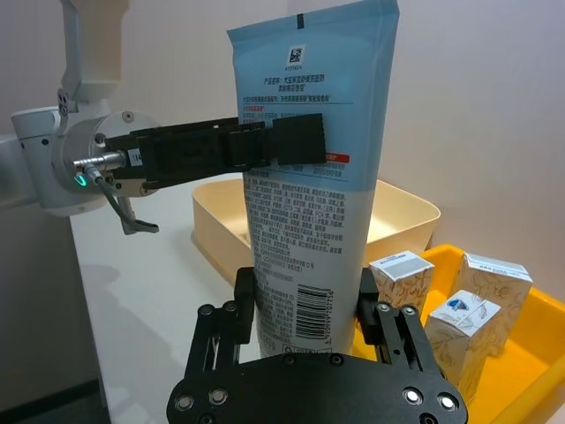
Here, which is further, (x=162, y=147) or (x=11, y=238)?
(x=11, y=238)

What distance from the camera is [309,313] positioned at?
15.2cm

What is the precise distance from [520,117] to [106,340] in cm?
55.5

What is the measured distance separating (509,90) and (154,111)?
67.6cm

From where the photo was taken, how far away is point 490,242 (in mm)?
499

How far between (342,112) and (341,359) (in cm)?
8.8

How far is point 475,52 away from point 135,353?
1.844 feet

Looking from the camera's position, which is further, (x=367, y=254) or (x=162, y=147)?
(x=367, y=254)

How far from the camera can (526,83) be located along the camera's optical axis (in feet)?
1.404

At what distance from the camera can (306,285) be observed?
14.8cm

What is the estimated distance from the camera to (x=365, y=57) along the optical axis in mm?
115

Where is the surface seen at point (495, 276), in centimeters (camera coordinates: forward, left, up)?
(34.5, -21.2, -6.4)

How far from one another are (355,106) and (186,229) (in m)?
0.477

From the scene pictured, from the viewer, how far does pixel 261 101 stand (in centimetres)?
14.3

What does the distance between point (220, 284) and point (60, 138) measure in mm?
256

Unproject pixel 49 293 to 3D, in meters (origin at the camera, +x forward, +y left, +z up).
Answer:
(0.815, 0.556, -0.194)

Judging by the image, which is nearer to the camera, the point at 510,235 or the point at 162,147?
the point at 162,147

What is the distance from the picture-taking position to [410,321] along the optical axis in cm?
14.5

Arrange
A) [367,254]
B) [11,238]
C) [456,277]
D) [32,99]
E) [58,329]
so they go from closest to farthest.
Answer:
1. [456,277]
2. [367,254]
3. [32,99]
4. [11,238]
5. [58,329]

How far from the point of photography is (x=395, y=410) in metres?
0.104

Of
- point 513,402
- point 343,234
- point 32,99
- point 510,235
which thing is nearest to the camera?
point 343,234

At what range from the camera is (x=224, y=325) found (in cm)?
14.4

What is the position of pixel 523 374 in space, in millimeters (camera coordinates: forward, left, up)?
(356, -249, -169)
